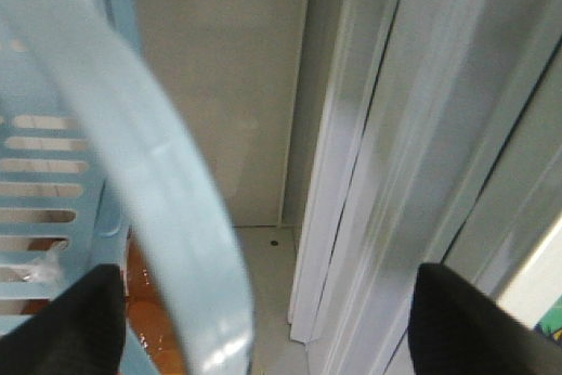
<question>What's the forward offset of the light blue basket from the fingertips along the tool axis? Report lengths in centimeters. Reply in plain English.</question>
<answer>Still 21.3 cm.</answer>
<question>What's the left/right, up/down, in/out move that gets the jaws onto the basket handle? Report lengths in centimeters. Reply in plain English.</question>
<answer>About 2.1 cm to the left, 4.7 cm up and 2.3 cm back.</answer>
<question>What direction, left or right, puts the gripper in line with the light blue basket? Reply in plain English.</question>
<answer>Left, judging by the image.</answer>
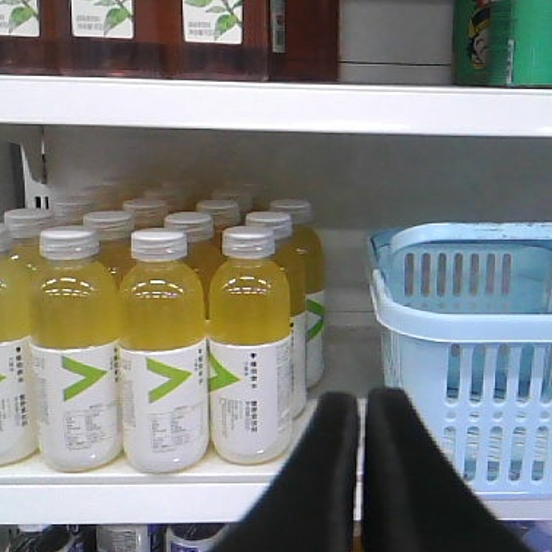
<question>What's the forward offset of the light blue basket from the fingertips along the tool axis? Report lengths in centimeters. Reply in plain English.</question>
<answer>Still 31.7 cm.</answer>
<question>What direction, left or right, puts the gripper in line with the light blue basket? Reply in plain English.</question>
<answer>Right, judging by the image.</answer>
